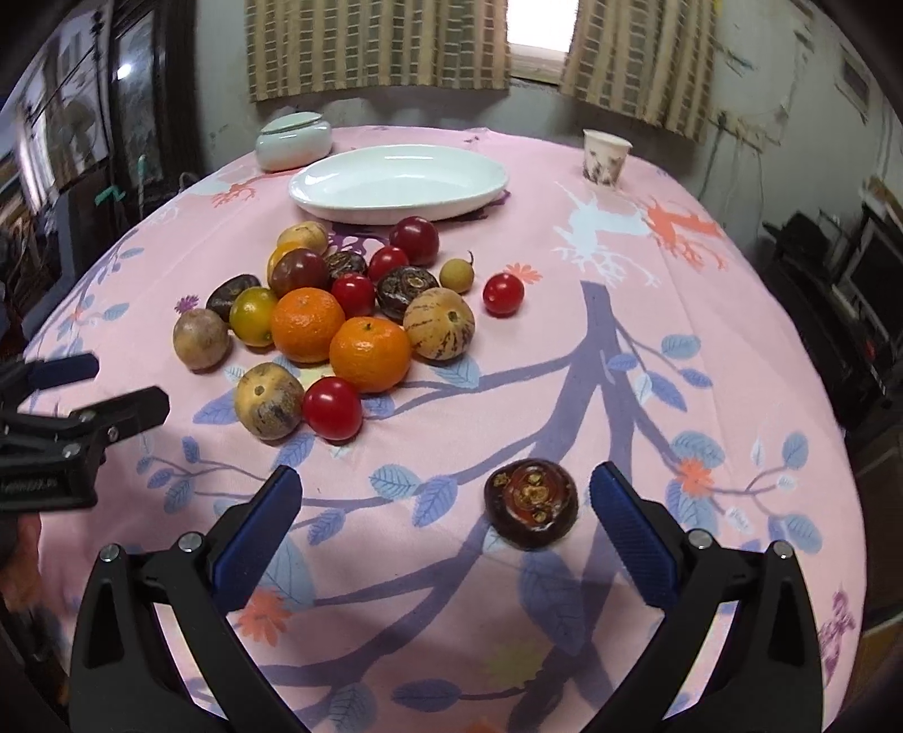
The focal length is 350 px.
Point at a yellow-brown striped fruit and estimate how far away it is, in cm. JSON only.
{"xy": [440, 327], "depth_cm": 19.0}
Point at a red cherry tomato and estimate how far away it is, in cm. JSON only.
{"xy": [331, 405], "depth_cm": 15.9}
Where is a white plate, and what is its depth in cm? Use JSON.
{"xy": [384, 184], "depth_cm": 38.4}
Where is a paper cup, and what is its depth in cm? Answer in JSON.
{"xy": [606, 151], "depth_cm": 38.0}
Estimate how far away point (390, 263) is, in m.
0.241
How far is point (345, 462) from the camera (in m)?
0.165
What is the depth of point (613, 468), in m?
0.097
